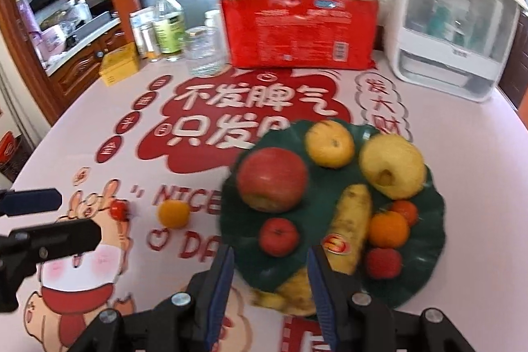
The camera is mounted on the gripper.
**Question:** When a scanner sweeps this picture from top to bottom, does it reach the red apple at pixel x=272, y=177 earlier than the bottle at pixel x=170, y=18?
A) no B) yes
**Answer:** A) no

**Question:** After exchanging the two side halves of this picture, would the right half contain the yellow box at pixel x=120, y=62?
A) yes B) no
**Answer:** A) yes

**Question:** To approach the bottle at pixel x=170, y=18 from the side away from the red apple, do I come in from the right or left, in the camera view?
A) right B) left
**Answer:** B) left

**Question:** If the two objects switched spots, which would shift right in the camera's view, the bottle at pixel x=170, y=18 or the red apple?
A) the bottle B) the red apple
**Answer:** A) the bottle

